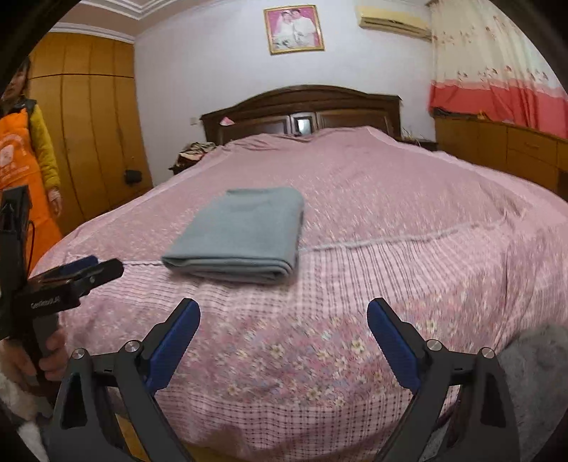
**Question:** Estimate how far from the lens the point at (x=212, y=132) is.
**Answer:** 2.15 meters

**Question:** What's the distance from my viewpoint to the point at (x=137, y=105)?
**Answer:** 1.90 meters

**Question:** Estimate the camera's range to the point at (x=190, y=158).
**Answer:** 1.89 meters

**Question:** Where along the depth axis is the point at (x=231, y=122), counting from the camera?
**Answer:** 2.08 meters

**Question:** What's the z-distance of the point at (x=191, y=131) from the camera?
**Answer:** 2.17 meters

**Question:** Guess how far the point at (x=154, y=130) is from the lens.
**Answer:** 2.14 meters

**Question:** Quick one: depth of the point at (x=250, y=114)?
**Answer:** 2.05 meters

